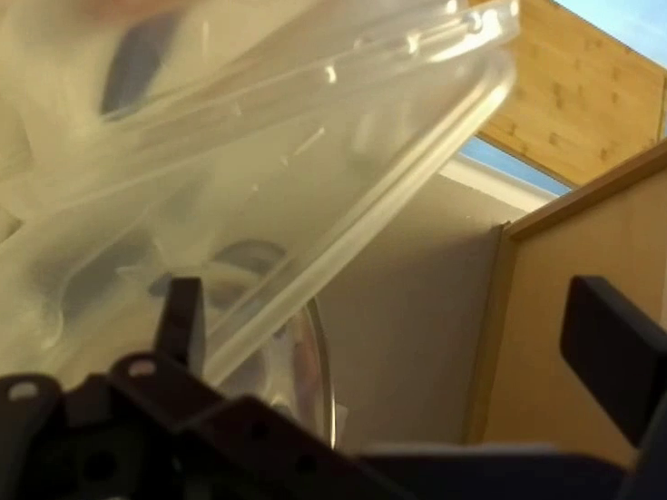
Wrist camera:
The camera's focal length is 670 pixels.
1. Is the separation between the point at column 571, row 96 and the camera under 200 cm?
Yes.
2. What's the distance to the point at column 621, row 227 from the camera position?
About 71.0 cm.
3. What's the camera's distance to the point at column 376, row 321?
About 81.6 cm.
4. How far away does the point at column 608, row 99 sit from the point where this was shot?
About 109.0 cm.
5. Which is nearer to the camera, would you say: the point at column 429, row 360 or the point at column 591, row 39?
The point at column 429, row 360.
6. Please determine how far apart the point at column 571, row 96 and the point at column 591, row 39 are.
About 13.2 cm.
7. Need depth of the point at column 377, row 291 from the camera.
About 82.9 cm.
